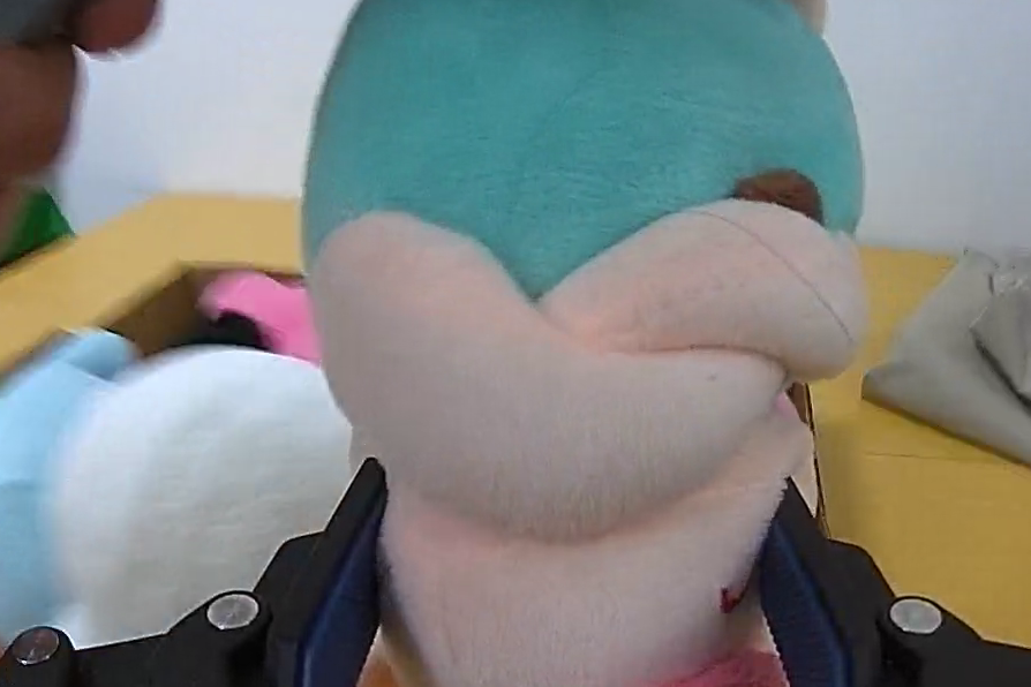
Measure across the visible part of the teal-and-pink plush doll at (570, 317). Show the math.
Real size ≈ 8.1 cm
Opposite edges: (312, 305), (862, 332)
Apparent size = √((862 − 312)² + (332 − 305)²) = 551 px
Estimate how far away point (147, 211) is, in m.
0.922
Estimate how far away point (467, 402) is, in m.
0.088
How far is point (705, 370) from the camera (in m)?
0.091
